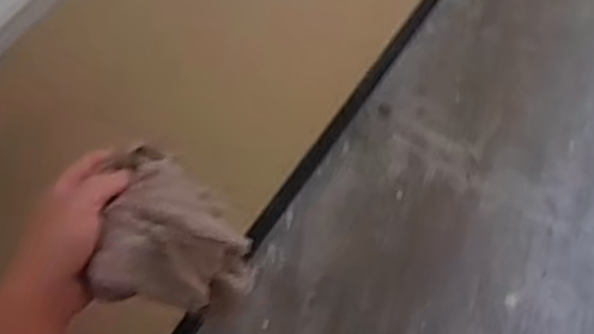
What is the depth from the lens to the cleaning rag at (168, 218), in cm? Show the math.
Edge pixels: (158, 151), (158, 304)
Physical size parallel to the image plane ~ 11.4 cm
Apparent size = 304 - 151 = 153 px
Focal length ~ 710 px
Distance = focal length * physical size / apparent size = 710 * 11.4 / 153 = 52.9 cm
